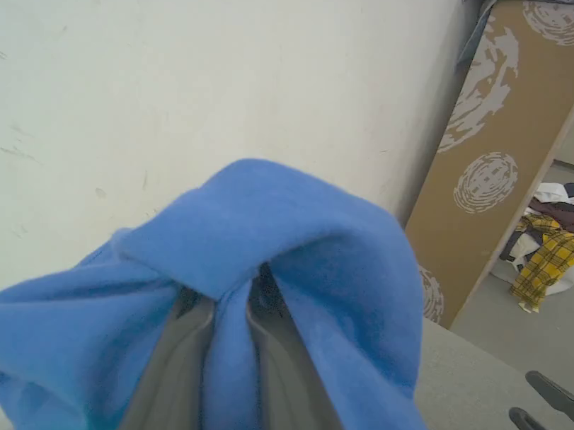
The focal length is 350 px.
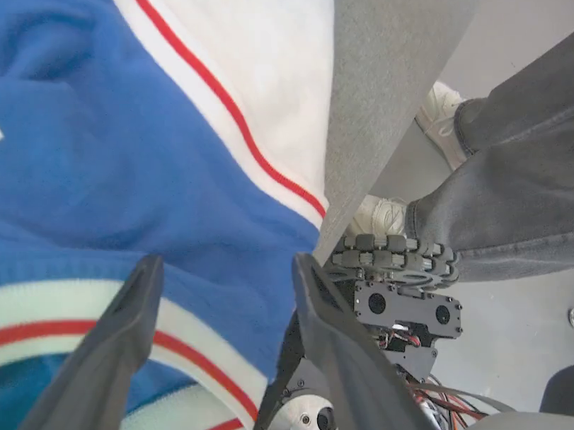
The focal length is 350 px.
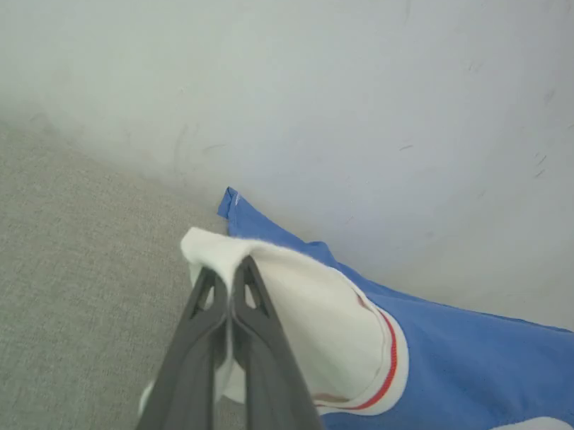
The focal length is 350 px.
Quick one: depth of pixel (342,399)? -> 12.7 cm
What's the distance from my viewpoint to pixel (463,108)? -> 41.2 cm
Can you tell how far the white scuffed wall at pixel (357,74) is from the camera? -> 37.5 cm
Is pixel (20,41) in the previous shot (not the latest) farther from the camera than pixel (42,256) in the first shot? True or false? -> false
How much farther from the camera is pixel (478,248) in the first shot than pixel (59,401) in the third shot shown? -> 86.5 cm
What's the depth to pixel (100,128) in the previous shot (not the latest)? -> 11.8 cm
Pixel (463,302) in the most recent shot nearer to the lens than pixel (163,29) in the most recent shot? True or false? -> false
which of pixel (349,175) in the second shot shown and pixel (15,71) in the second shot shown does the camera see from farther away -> pixel (349,175) in the second shot shown
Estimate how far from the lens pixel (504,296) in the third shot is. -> 66.0 cm
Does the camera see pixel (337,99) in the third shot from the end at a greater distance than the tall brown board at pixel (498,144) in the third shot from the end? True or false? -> false
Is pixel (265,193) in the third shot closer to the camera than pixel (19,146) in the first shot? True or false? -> false
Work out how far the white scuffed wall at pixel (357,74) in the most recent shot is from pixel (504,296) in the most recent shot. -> 51.7 cm
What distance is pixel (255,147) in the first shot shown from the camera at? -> 58.5 cm
